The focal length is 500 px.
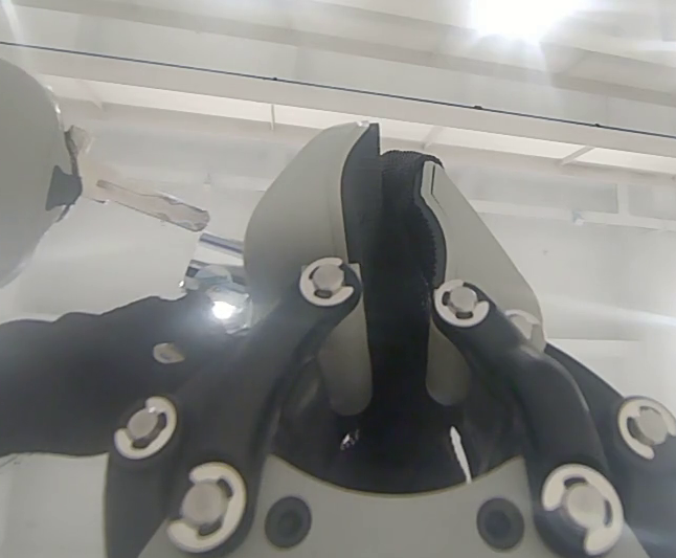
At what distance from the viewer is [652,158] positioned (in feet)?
14.53

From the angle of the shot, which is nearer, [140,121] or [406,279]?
[406,279]

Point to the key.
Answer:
(153, 202)

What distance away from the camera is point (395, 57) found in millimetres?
4749

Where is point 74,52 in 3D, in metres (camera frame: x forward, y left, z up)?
(4.640, 2.508, 2.106)

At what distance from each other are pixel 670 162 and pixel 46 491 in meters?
6.49

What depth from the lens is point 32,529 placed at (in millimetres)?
4900

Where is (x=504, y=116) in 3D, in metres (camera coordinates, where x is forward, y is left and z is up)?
(4.443, -1.577, 1.512)

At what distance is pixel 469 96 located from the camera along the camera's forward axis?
4738 mm

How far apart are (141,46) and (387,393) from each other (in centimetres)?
545.9

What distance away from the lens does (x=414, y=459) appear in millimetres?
107

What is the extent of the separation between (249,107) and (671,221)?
14.540ft

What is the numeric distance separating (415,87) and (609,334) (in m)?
3.03

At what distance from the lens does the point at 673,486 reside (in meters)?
0.07

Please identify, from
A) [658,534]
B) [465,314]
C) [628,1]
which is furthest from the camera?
[628,1]

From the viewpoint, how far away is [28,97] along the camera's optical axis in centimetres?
12.8

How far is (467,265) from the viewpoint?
0.347 feet

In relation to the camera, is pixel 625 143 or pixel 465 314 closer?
pixel 465 314
